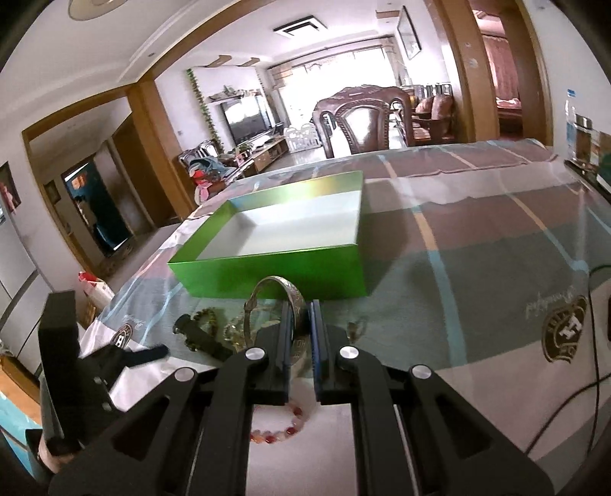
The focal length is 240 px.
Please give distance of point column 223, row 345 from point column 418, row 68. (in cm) 462
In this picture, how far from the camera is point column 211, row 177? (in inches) 116
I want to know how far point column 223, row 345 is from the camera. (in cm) 25
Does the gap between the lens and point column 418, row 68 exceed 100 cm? Yes.
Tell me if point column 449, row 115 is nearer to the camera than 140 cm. No.
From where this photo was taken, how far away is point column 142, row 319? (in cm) 34
